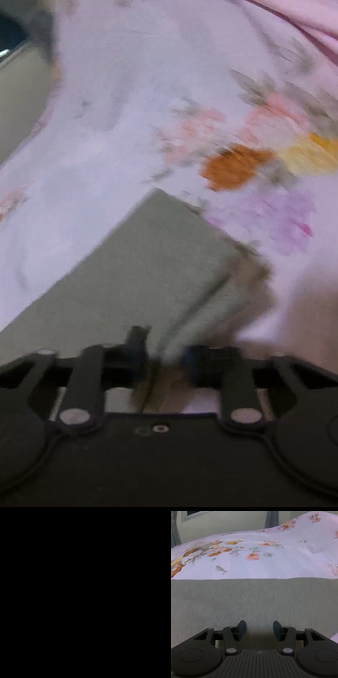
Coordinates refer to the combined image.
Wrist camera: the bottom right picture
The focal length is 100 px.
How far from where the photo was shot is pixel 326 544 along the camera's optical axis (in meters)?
0.38

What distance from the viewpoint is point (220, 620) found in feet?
0.52

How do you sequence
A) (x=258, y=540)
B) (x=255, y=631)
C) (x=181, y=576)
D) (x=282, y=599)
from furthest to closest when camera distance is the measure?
1. (x=258, y=540)
2. (x=181, y=576)
3. (x=282, y=599)
4. (x=255, y=631)

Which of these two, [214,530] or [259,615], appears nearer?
[259,615]

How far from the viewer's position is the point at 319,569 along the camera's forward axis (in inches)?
12.70

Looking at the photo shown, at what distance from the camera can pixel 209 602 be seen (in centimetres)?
17.9

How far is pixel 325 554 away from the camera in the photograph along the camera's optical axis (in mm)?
390

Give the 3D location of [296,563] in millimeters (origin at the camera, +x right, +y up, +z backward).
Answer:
(156, 121, -329)

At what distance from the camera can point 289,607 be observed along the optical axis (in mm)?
183

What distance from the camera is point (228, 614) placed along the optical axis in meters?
0.17

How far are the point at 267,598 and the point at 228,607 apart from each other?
3.06 inches

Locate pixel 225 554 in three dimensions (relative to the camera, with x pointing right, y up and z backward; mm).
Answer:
(-121, 166, -366)

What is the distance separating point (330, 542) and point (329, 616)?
478mm

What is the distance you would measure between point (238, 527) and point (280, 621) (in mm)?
1863

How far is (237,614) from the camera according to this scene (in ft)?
0.55

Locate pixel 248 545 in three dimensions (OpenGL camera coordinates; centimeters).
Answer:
(-3.6, 25.8, -45.8)

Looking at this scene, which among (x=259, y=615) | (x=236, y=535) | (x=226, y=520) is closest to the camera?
(x=259, y=615)

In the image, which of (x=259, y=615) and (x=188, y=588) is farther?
(x=188, y=588)

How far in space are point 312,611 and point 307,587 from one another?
0.246ft

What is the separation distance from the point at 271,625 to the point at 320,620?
11.1cm

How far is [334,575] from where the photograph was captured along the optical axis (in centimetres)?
30.5

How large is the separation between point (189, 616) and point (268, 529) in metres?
1.10

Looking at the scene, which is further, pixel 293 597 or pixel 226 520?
pixel 226 520
